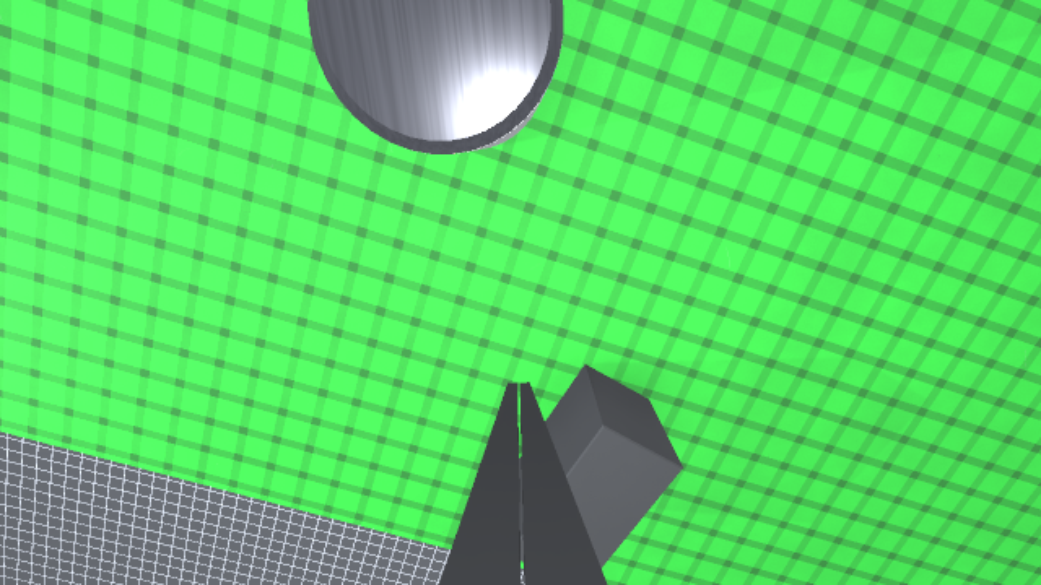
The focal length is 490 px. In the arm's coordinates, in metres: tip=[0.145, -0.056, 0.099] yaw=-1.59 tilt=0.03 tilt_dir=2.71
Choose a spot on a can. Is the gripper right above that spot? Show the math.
Can: pixel (438, 67)
Where the gripper would land: (519, 284)
Gap right in the picture ≈ -0.022 m
Gap up in the picture ≈ 0.098 m
Picture right, in the arm's axes = (cos(yaw), sin(yaw)) = (cos(-1.59), sin(-1.59)) = (-0.019, -1.000)
Picture up, in the arm's axes = (-sin(yaw), cos(yaw)) = (1.000, -0.019)
Move = gap right × picture right + gap up × picture up = -0.022 × (-0.019, -1.000) + 0.098 × (1.000, -0.019) = (0.098, 0.020) m
Goal = tip + move = (0.145, -0.056) + (0.098, 0.020) = (0.243, -0.036) m
Length of the move = √(0.098² + 0.020²) = 0.100 m
Lined up (within 0.02 m)? 0.100 ≥ 0.02, so no
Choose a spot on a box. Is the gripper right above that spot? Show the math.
Box: pixel (609, 457)
Where the gripper would land: (519, 284)
Gap right in the picture ≈ 0.041 m
Gap up in the picture ≈ -0.066 m
Picture right, in the arm's axes = (cos(yaw), sin(yaw)) = (cos(-1.59), sin(-1.59)) = (-0.019, -1.000)
Picture up, in the arm's axes = (-sin(yaw), cos(yaw)) = (1.000, -0.019)
Move = gap right × picture right + gap up × picture up = 0.041 × (-0.019, -1.000) + (-0.066) × (1.000, -0.019) = (-0.067, -0.040) m
Goal = tip + move = (0.145, -0.056) + (-0.067, -0.040) = (0.078, -0.096) m
Length of the move = √((-0.067)² + (-0.040)²) = 0.078 m
Lined up (within 0.02 m)? 0.078 ≥ 0.02, so no
